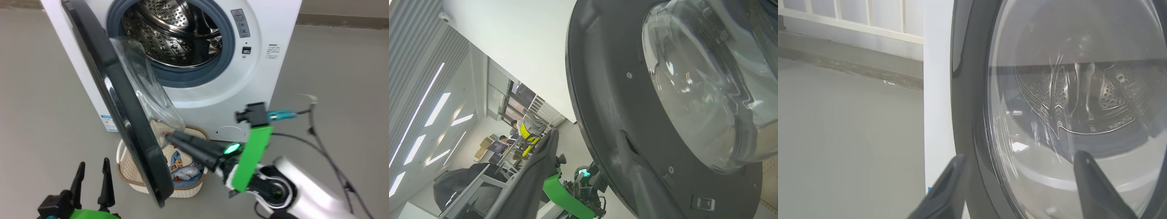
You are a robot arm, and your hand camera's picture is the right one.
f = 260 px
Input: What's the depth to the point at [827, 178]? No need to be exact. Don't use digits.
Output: seventy-nine centimetres
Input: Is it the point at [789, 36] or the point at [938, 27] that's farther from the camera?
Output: the point at [789, 36]
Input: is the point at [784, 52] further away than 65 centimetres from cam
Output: yes
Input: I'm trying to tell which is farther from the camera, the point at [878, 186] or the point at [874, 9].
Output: the point at [874, 9]
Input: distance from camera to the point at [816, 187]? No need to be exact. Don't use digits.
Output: seventy-six centimetres
